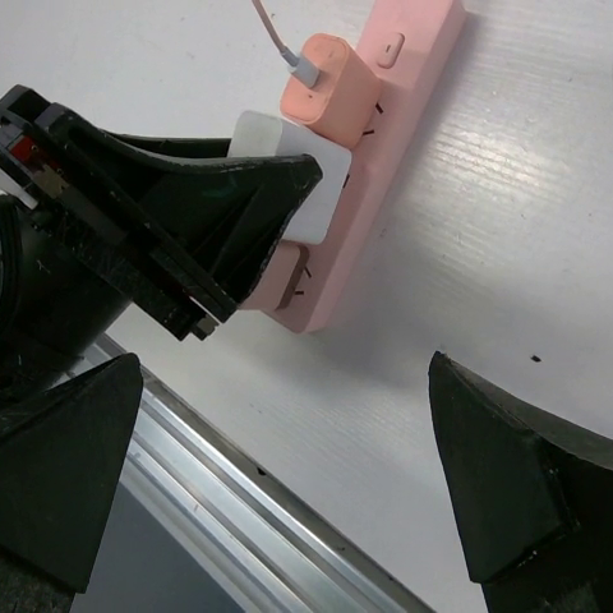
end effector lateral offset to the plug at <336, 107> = right 2.2 cm
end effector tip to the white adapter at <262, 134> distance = 12.9 cm
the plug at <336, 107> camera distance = 24.4 cm
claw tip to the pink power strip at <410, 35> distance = 20.2 cm
